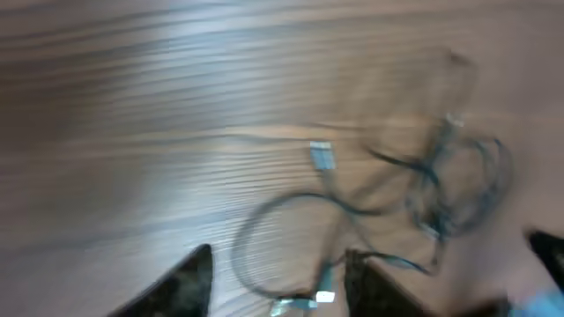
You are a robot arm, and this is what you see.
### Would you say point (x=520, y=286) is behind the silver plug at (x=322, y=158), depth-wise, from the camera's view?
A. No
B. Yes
B

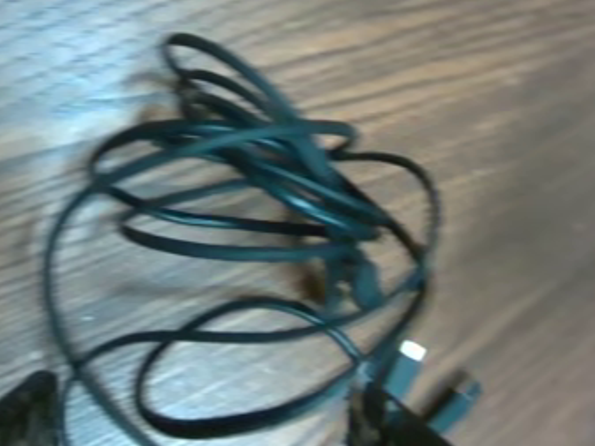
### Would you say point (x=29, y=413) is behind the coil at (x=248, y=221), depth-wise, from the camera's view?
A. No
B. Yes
A

